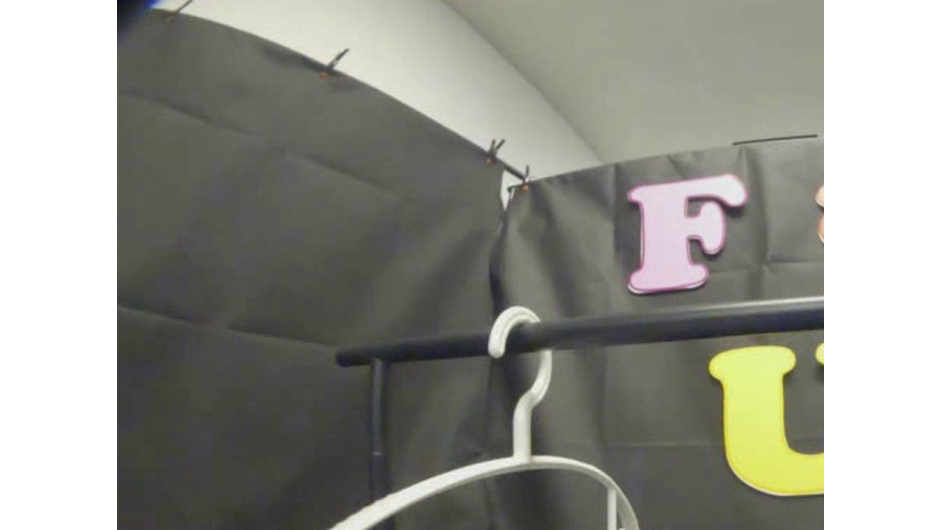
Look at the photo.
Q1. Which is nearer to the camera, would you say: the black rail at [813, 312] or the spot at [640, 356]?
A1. The black rail at [813, 312].

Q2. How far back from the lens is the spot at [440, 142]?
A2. 123.8 centimetres.

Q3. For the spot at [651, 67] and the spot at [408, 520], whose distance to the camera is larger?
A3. The spot at [651, 67].

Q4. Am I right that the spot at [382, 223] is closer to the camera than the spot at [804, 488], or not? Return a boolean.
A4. False

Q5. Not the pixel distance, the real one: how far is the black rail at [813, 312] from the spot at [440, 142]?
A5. 118.2 centimetres.

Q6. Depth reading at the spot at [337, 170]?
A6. 96.6 centimetres.

